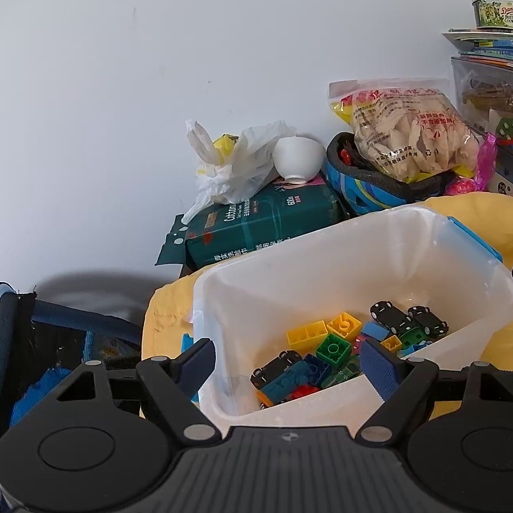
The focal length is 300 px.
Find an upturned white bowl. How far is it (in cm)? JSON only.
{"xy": [299, 157], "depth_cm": 48.7}
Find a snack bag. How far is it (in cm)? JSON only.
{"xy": [404, 131], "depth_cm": 42.4}
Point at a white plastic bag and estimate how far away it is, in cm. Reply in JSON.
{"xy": [233, 167], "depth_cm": 44.5}
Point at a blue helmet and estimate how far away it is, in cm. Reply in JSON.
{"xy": [371, 191], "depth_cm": 45.3}
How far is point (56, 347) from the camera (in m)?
0.659
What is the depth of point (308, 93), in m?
0.508
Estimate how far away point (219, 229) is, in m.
0.471
